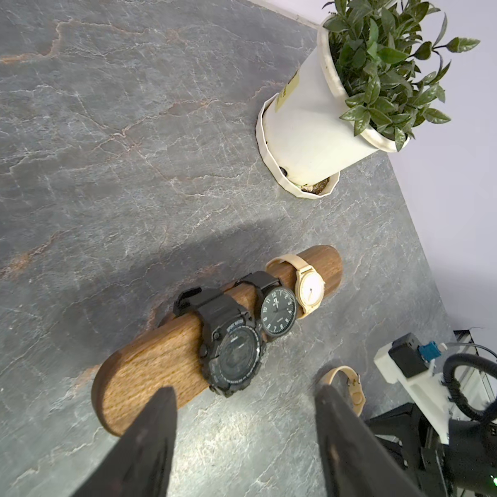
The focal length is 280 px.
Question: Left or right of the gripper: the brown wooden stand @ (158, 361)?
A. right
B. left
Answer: B. left

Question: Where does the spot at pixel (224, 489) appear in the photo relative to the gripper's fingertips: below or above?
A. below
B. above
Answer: A. below

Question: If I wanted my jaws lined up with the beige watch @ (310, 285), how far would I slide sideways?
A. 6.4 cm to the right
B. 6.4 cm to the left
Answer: A. 6.4 cm to the right

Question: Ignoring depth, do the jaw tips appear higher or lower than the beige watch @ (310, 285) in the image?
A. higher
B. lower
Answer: B. lower

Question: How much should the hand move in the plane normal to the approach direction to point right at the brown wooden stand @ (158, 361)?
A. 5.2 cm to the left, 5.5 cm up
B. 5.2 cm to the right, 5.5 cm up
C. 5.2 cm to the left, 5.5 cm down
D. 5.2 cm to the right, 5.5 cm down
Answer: C. 5.2 cm to the left, 5.5 cm down

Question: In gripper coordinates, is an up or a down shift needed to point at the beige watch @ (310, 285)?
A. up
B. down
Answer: B. down

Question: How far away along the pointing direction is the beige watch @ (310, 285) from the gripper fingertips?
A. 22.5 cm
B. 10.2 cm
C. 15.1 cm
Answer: C. 15.1 cm

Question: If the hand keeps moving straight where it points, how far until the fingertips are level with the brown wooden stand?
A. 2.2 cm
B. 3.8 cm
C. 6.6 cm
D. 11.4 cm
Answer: C. 6.6 cm

